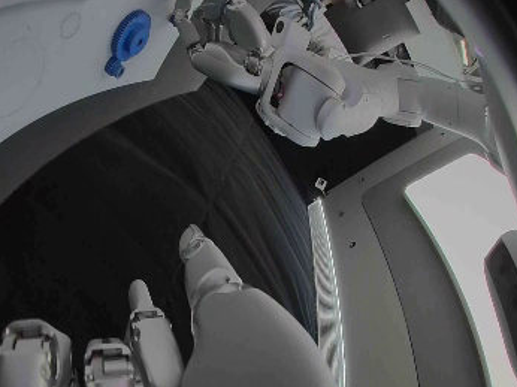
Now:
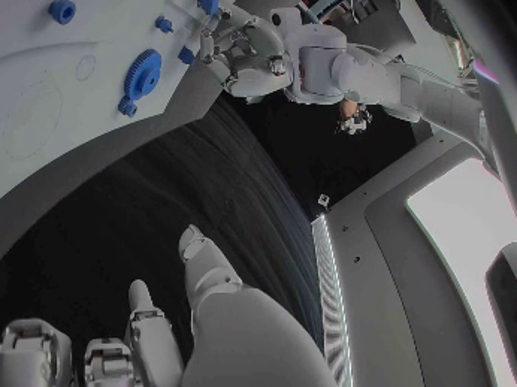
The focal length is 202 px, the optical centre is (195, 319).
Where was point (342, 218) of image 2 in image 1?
[339, 203]
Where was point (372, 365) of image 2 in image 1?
[365, 350]
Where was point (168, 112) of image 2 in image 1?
[159, 79]
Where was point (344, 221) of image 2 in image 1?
[340, 206]
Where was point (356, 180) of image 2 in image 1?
[354, 166]
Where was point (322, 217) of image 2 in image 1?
[318, 201]
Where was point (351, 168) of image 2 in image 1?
[350, 153]
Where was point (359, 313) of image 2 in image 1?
[353, 297]
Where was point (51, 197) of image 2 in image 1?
[35, 160]
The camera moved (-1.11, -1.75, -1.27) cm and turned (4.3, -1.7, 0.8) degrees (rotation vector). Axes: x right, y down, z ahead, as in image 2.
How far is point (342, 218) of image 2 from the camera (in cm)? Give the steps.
Match in image 1: (339, 203)
Lens distortion: too large to triangulate
Depth by eye ≈ 217.2 cm
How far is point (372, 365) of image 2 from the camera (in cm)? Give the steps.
Match in image 1: (365, 350)
Lens distortion: too large to triangulate
Depth by eye ≈ 111.6 cm
